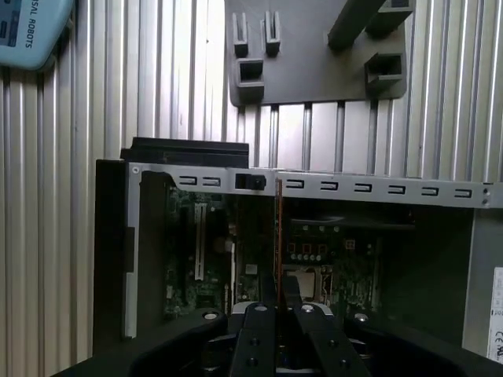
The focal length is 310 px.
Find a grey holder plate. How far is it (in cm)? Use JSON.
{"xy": [306, 72], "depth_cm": 35.8}
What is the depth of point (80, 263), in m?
0.376
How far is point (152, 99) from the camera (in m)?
0.364
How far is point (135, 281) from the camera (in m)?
0.211
